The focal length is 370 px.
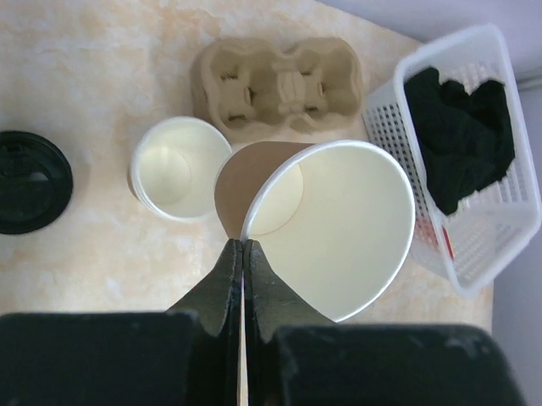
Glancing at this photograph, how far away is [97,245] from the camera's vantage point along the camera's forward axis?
14.72 inches

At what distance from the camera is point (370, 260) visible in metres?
0.19

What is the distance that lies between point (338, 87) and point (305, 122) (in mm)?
87

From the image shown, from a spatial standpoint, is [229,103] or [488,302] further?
[488,302]

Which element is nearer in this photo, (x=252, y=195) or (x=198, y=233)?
(x=252, y=195)

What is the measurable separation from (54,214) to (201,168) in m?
0.16

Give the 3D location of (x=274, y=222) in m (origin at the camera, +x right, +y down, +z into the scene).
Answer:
(0.002, 0.013, 0.238)

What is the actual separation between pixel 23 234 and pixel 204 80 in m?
0.23

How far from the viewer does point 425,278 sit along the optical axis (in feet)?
2.15

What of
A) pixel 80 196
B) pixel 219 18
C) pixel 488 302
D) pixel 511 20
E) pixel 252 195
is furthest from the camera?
pixel 488 302

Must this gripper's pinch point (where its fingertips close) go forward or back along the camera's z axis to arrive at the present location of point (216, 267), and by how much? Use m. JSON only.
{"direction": "back", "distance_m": 0.040}

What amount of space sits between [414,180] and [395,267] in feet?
1.20

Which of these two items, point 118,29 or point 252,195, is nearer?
point 252,195

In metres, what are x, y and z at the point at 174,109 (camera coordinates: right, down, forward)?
(-0.112, -0.109, 0.417)

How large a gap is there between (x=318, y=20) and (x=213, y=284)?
0.52 m

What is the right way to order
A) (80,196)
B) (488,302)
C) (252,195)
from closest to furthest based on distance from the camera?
(252,195)
(80,196)
(488,302)

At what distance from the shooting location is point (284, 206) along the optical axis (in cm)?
23.8

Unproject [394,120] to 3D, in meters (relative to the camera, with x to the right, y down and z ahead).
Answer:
(0.164, -0.111, 0.502)

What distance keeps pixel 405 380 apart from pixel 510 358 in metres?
0.97

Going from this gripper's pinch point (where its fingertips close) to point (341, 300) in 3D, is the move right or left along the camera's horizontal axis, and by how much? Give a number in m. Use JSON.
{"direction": "right", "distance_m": 0.046}

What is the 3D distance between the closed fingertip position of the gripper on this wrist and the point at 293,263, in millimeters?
68

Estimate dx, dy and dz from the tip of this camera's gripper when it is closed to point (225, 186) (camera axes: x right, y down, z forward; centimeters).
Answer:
(-1.1, -2.7, 3.1)

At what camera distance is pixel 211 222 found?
1.455 feet

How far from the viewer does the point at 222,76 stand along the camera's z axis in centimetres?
39.7

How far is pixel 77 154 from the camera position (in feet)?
1.19

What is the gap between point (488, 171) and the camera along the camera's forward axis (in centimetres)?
50.9

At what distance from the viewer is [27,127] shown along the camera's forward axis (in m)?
0.34
